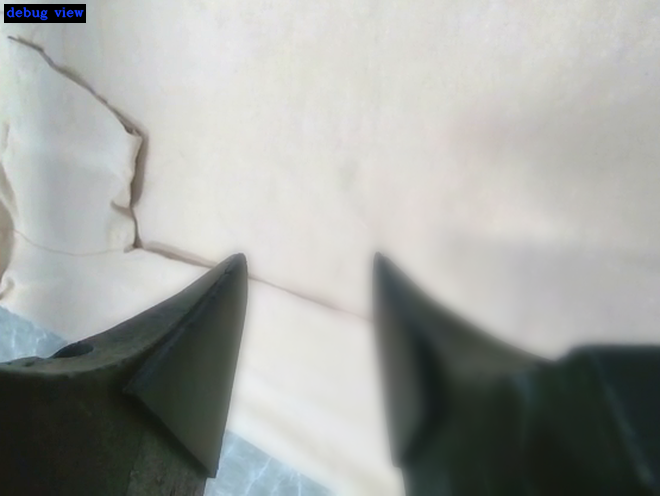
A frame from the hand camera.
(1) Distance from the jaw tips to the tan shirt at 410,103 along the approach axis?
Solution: ~11 cm.
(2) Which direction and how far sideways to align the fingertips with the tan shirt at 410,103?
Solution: Right by 5 cm.
